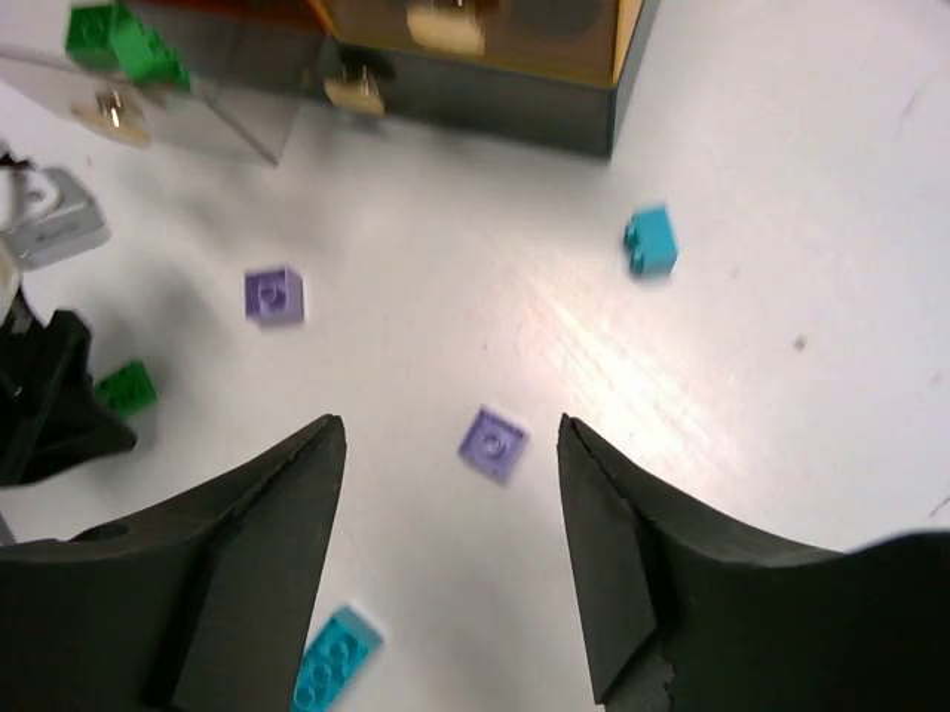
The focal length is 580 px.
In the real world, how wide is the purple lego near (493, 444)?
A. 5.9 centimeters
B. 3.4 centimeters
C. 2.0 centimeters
B.
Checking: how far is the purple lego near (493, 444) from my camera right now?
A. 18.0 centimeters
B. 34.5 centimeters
B.
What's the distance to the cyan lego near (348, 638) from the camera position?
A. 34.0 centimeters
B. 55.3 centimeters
A.
